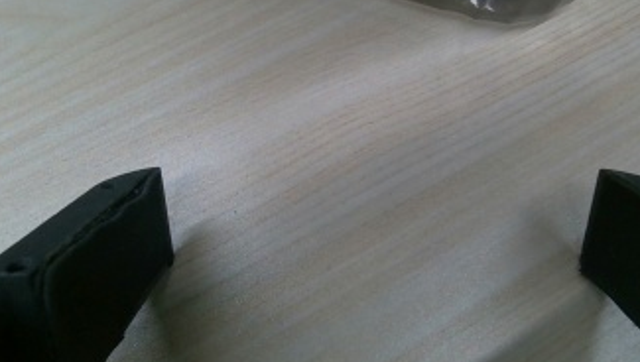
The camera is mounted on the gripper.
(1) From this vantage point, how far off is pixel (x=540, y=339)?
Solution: 9.6 cm.
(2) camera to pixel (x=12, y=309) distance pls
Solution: 5.8 cm.
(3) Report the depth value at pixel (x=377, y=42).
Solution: 12.8 cm.
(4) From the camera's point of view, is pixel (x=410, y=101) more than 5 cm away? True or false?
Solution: True.
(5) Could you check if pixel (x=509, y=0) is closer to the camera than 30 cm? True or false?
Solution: True.
